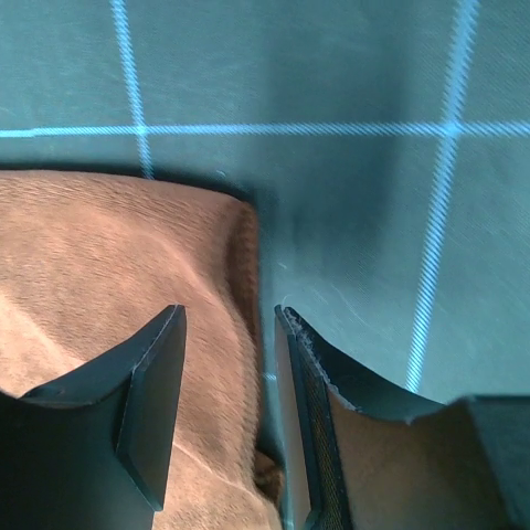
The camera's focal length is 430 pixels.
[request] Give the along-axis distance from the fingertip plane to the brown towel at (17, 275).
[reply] 4.9 cm.
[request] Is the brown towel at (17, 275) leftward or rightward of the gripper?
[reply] Left.
